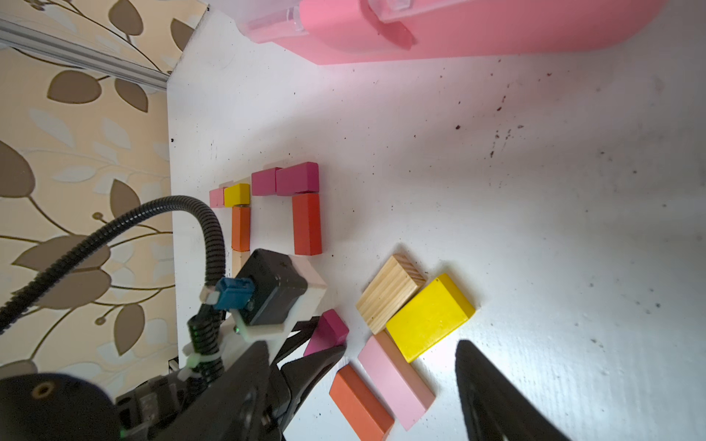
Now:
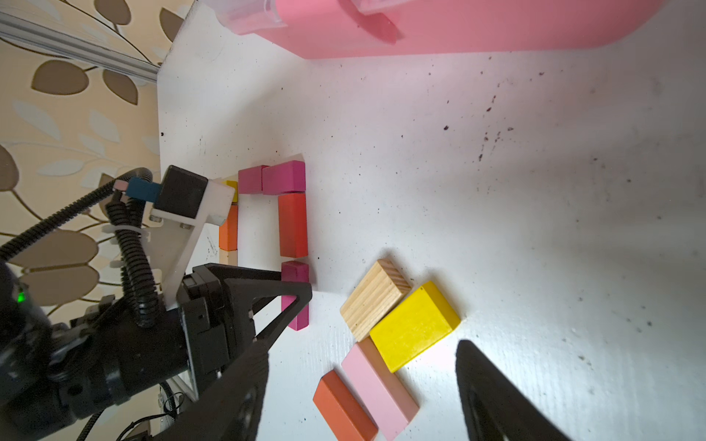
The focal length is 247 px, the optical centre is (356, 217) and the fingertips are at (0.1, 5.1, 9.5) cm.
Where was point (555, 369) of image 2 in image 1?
[568, 353]
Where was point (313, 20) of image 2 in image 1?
[335, 28]
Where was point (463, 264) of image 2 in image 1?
[477, 256]
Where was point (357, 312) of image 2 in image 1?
[373, 306]
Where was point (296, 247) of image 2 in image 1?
[310, 246]
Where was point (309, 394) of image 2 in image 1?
[325, 388]
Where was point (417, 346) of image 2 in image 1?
[434, 336]
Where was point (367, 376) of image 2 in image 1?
[383, 368]
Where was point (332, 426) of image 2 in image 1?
[349, 418]
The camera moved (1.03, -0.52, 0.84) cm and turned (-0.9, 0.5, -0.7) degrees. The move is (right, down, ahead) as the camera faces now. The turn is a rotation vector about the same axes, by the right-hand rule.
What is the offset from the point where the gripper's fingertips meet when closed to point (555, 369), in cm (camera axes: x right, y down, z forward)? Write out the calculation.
Same point in image 1: (568, 353)
Lens distortion: small
Without the rotation = (568, 353) rotated by (0.9, -0.5, 0.7) degrees = (561, 350)
Parallax in y = 350 - 369 = -19 px
Pixels from centre = 350 - 217 = 133 px
Depth = (focal length * move down - pixels from centre * move ahead) / parallax = (247 * (-0.52) - 133 * 0.84) / (-19) = (-128.44 - 111.72) / (-19) = -240.16 / (-19) = 12.6 cm
Right of the camera ~ 10.2 cm
Down from the camera ~ 7.3 cm
From the fingertips = (right, down, depth) - fingertips = (10.2, 7.3, 12.6) - (0.1, 5.1, 9.5) = (10.1, 2.2, 3.1) cm
Between the fingers? no
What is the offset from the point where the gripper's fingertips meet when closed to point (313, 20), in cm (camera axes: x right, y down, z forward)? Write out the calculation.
Same point in image 1: (335, 28)
Lens distortion: small
Without the rotation = (335, 28) rotated by (0.9, -0.5, 0.7) degrees = (335, 21)
Parallax in x = 335 - 313 = 22 px
Pixels from centre = 335 - 356 = -21 px
Depth = (focal length * move right - pixels from centre * move ahead) / parallax = (247 * 1.03 - (-21) * 0.84) / 22 = (254.41 - (-17.64)) / 22 = 272.05 / 22 = 12.4 cm
Right of the camera ~ -2.2 cm
Down from the camera ~ -9.2 cm
From the fingertips = (right, down, depth) - fingertips = (-2.2, -9.2, 12.4) - (0.1, 5.1, 9.5) = (-2.3, -14.3, 2.9) cm
Between the fingers? no
